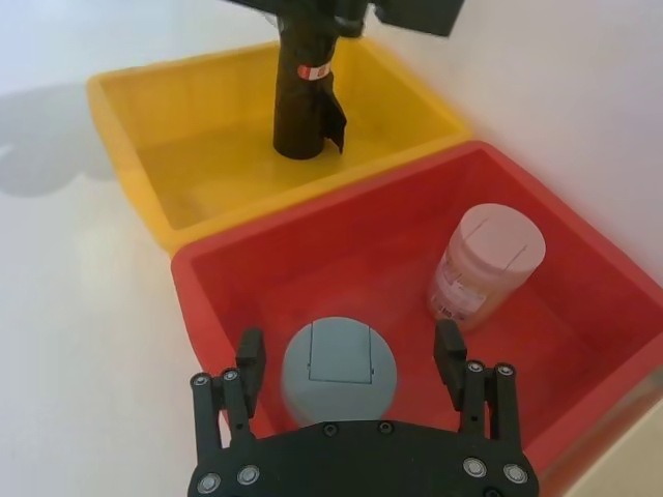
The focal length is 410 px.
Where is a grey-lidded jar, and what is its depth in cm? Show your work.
Position in the image: (340, 364)
Edge pixels: (281, 374), (395, 364)
Apparent size = sqrt((395 - 281)^2 + (374 - 364)^2) = 114 px
True size: about 4.9 cm
Depth = focal length * true size / apparent size = 410 * 4.9 / 114 = 17.6 cm
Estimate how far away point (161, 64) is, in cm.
31.3
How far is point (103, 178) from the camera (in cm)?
33.3
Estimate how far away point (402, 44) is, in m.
0.375
